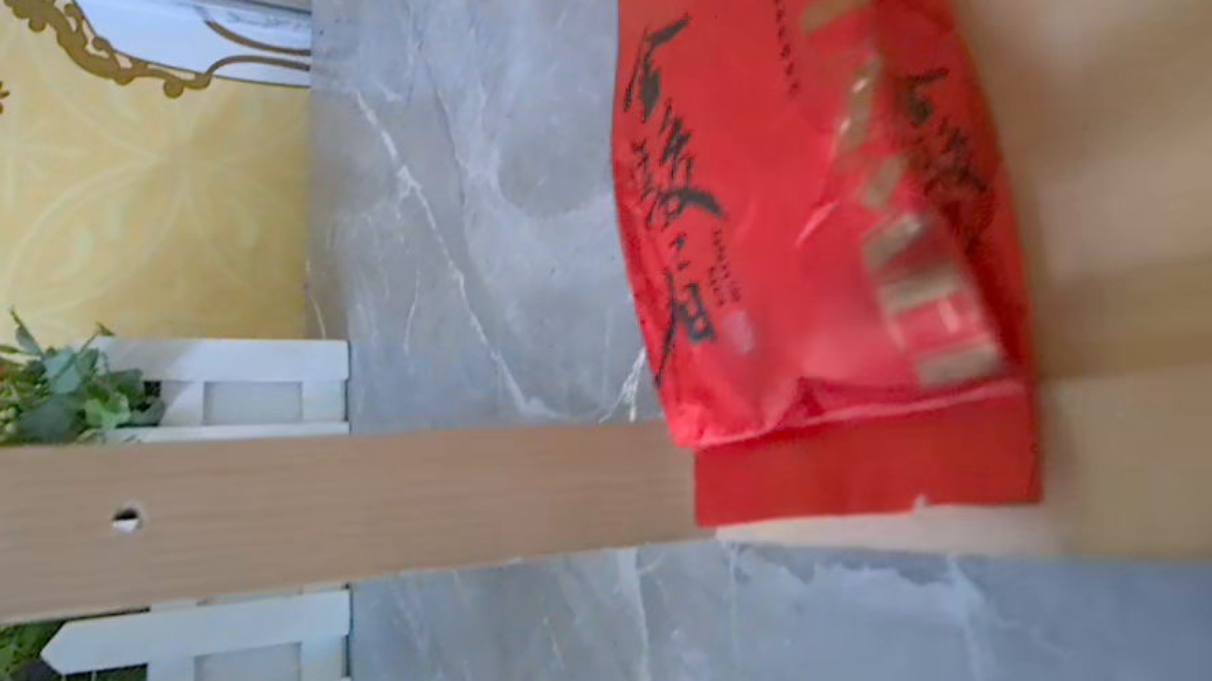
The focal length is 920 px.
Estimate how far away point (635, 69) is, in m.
0.157
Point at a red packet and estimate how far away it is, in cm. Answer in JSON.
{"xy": [807, 168], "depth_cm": 12.4}
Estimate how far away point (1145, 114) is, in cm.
10.9
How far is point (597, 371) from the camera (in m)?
0.247
